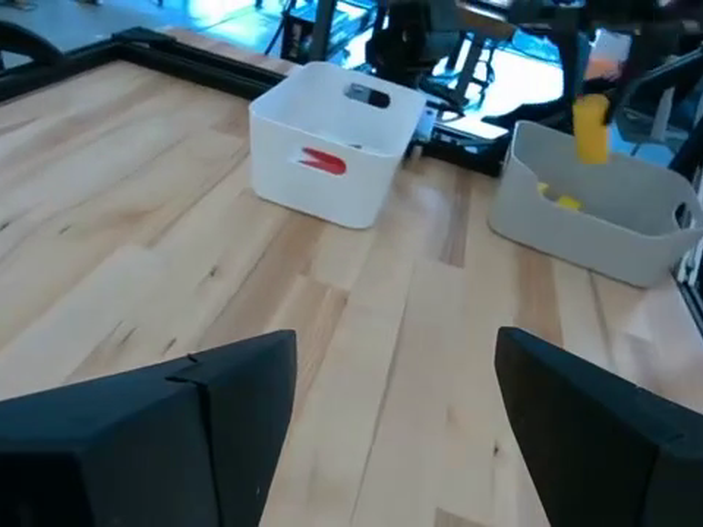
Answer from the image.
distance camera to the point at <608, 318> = 17.0 inches
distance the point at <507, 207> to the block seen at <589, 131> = 4.0 inches
